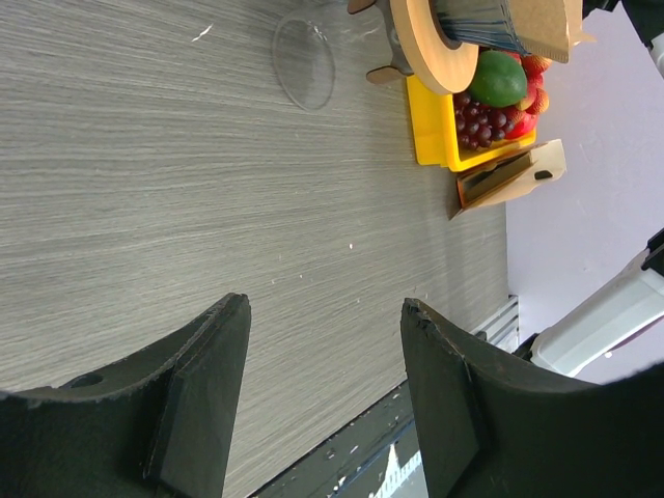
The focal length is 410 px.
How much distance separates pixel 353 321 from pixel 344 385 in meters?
0.07

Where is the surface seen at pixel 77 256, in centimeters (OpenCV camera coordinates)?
(-15.3, 0.3, 24.1)

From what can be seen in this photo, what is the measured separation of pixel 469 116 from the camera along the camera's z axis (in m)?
0.57

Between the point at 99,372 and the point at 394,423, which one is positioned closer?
the point at 99,372

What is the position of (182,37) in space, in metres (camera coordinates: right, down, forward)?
(-0.108, -0.153, 0.289)

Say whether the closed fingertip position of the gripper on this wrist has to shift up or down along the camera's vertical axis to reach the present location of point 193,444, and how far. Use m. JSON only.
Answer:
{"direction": "down", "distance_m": 0.023}

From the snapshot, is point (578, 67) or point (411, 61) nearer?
point (411, 61)

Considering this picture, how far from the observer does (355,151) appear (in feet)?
1.46

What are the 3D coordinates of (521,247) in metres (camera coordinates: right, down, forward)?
(0.398, -0.008, 0.856)

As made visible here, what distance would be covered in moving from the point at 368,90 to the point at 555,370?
17.01 inches

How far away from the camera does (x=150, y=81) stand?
0.895 feet

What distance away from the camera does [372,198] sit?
47.2 cm

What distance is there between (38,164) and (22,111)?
2.9 centimetres

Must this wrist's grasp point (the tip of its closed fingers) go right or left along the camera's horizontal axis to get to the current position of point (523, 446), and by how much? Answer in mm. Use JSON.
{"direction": "right", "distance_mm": 31}

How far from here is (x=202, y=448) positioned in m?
0.09

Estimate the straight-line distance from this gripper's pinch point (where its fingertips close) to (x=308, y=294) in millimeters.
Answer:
245

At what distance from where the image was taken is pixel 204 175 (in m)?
0.30

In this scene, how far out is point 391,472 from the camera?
0.51 meters

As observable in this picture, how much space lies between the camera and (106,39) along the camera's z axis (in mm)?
251

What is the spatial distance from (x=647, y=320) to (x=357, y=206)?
34.4 cm

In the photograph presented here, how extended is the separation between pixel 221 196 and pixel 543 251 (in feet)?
2.41

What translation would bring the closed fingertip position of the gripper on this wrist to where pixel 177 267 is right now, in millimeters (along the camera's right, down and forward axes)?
(-107, -7, 141)

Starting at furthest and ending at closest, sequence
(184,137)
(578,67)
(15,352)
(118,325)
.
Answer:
(578,67), (184,137), (118,325), (15,352)

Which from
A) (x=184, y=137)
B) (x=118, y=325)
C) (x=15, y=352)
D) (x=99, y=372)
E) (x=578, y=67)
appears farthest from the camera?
(x=578, y=67)

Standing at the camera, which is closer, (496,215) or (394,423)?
(394,423)

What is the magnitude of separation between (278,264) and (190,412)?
27.9 centimetres

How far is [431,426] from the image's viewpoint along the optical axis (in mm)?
105
